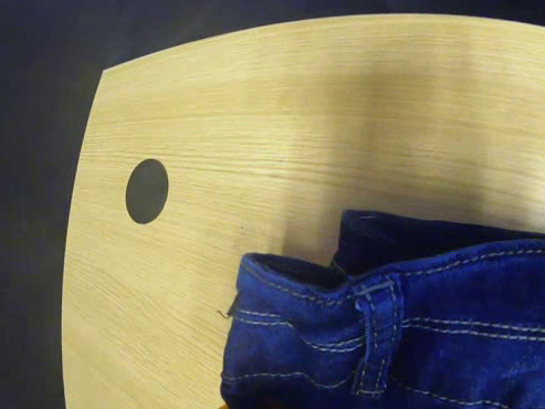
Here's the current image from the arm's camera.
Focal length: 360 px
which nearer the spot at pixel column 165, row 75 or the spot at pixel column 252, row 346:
The spot at pixel column 252, row 346
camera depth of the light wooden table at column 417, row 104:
0.168 m
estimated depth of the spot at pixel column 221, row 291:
0.217 m
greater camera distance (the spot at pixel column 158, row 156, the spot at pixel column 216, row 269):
The spot at pixel column 158, row 156
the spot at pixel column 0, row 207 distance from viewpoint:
0.266 m
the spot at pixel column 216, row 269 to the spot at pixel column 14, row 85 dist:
0.281 m
